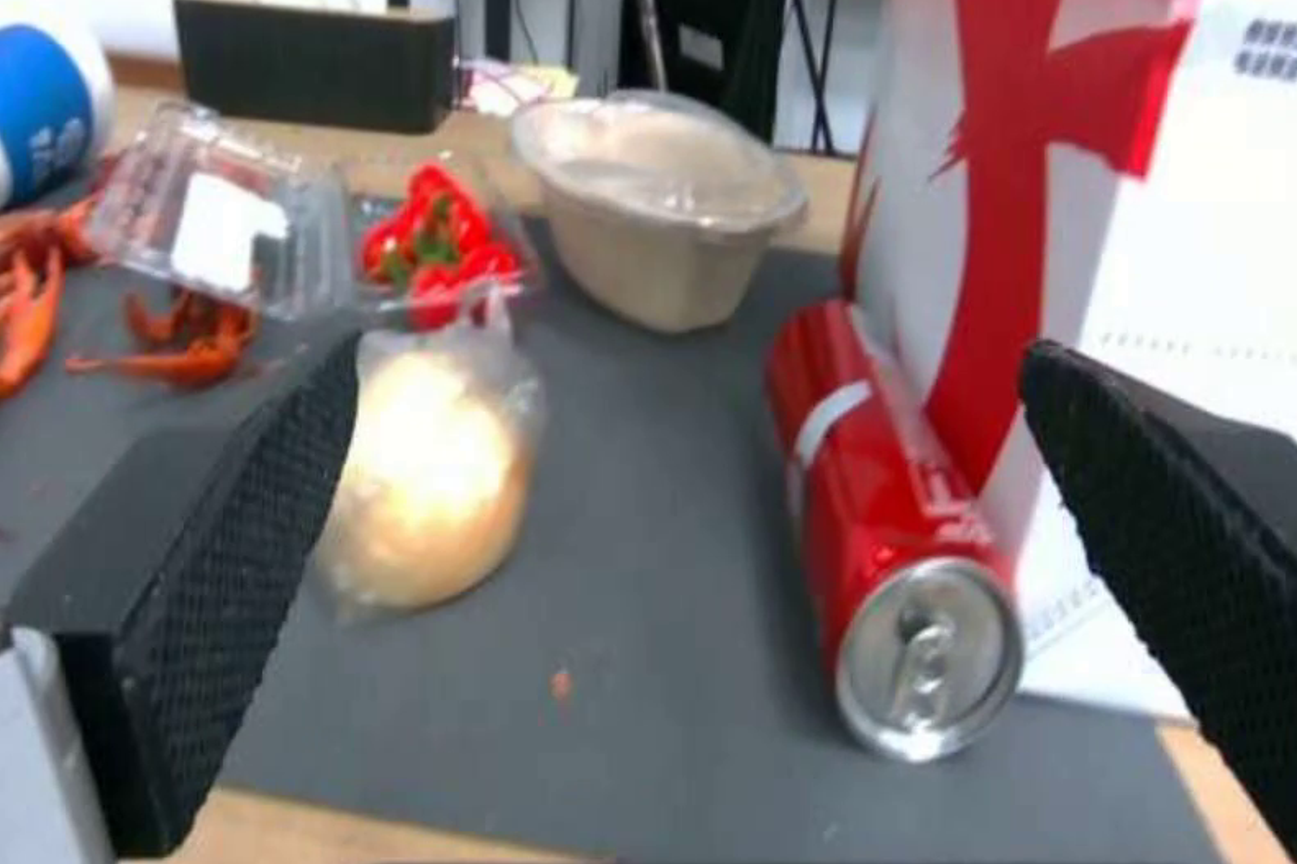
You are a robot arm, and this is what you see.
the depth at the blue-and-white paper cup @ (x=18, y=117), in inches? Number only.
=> 19.4
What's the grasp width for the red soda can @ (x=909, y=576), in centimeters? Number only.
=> 5.5
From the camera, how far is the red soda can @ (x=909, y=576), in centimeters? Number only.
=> 22.1
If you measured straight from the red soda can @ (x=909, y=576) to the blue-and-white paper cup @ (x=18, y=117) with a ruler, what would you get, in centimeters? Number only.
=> 54.9
